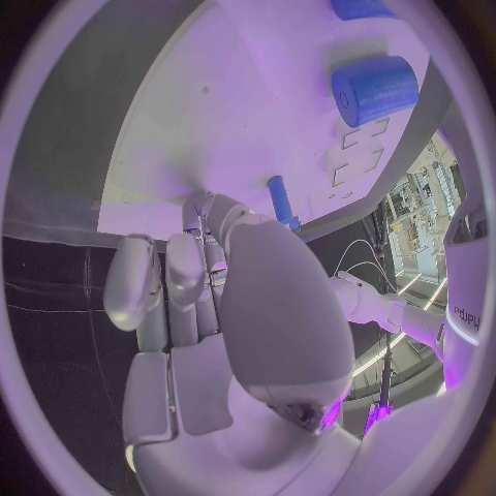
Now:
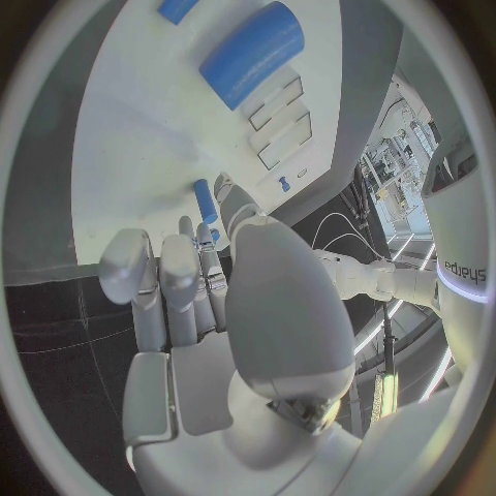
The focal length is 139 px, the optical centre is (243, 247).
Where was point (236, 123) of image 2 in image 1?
[326, 134]
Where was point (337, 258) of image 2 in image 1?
[359, 284]
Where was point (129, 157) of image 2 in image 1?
[219, 118]
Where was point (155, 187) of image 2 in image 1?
[227, 166]
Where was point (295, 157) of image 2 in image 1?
[349, 180]
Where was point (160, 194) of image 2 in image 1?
[227, 176]
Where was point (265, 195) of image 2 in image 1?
[310, 207]
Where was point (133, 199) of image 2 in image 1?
[196, 172]
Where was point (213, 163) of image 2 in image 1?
[290, 163]
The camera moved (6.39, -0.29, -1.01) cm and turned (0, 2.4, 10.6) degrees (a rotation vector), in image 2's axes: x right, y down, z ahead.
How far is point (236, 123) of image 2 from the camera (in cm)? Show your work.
Same point in image 1: (326, 134)
Lens distortion: too large to triangulate
Depth ≈ 11.2 cm
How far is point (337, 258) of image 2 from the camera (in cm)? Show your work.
Same point in image 1: (359, 284)
Lens distortion: too large to triangulate
Depth ≈ 32.8 cm
